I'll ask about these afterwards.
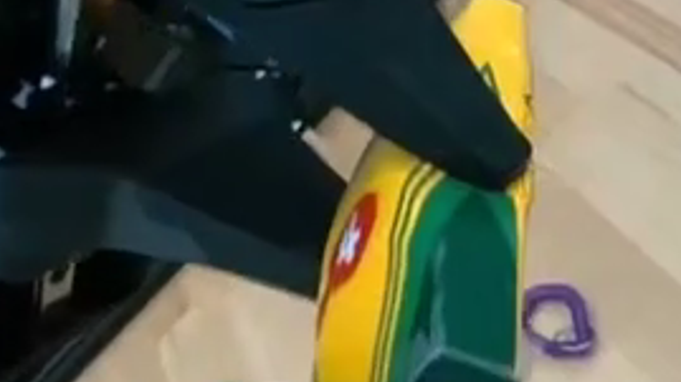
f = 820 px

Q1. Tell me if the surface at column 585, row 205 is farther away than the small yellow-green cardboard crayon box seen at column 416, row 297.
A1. Yes.

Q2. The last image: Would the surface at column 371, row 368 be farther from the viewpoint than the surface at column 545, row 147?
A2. No.

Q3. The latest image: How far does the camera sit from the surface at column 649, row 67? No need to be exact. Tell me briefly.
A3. Somewhere near 21 in.

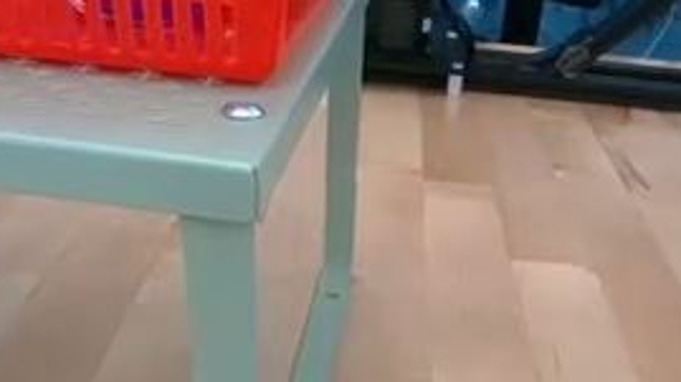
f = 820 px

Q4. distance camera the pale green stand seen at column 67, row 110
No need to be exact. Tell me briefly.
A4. I'd say 7 in.

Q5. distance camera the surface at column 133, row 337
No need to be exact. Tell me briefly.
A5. 15 in, roughly.

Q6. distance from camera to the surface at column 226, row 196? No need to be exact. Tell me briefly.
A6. It's 7 in away.

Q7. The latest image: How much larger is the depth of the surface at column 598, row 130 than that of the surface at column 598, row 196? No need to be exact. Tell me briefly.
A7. My estimate is 5 in.

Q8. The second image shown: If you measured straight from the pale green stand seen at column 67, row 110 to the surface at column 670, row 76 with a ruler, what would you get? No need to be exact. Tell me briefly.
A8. 31 in

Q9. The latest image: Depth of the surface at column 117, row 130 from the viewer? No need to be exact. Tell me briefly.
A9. It's roughly 7 in from the lens.

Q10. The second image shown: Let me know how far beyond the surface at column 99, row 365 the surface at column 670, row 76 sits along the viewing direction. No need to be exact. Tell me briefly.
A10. It's 19 in deeper.

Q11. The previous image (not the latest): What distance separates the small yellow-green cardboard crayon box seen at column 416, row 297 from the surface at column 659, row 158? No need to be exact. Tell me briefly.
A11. It comes to 17 in.

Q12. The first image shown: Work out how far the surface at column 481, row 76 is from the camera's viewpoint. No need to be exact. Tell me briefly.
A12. That's 5 in.

